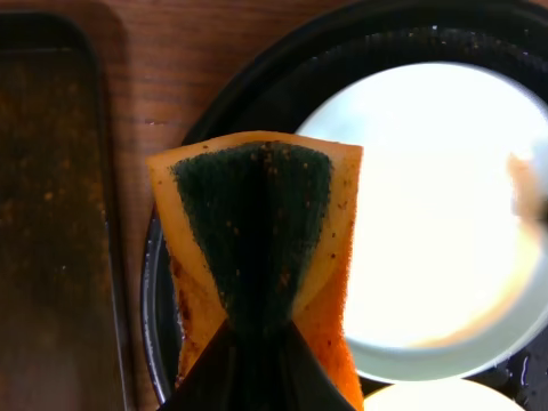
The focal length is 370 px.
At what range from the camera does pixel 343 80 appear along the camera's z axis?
0.737 feet

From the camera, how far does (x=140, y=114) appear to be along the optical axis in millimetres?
215

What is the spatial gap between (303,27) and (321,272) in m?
0.158

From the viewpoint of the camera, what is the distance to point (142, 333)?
7.99 inches

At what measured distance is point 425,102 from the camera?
9.00 inches

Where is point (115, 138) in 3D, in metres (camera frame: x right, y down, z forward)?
(-0.093, -0.039, 0.214)

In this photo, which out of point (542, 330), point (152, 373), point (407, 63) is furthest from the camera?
point (542, 330)

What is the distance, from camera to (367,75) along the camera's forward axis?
22.6 cm

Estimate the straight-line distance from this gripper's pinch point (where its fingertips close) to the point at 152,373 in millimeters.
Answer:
141

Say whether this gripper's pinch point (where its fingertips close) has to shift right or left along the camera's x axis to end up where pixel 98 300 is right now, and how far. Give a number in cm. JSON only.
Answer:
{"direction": "left", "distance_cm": 9.9}

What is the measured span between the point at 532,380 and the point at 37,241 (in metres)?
0.335

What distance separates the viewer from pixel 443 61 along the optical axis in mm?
234

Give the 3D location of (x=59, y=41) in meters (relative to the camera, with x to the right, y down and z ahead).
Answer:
(-0.120, -0.092, 0.201)

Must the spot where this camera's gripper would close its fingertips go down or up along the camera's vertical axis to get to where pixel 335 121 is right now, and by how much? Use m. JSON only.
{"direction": "up", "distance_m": 0.084}

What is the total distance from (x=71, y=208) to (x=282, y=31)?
163mm

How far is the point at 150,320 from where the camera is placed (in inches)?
7.97

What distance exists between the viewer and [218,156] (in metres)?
0.085

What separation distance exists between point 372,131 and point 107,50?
16.3cm

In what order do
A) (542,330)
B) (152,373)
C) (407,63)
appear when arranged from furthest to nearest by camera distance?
(542,330), (407,63), (152,373)

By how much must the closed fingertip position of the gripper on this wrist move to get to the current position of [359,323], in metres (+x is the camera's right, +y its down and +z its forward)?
(0.058, 0.040, 0.140)

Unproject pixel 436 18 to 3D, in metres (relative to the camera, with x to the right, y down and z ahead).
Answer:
(0.097, -0.111, 0.224)

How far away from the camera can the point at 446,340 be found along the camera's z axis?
0.246 m

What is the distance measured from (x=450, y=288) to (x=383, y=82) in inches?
5.40

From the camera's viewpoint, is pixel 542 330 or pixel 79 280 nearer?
pixel 79 280

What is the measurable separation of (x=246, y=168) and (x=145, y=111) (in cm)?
15.6

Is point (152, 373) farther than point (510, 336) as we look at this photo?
No

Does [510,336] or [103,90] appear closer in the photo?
[103,90]
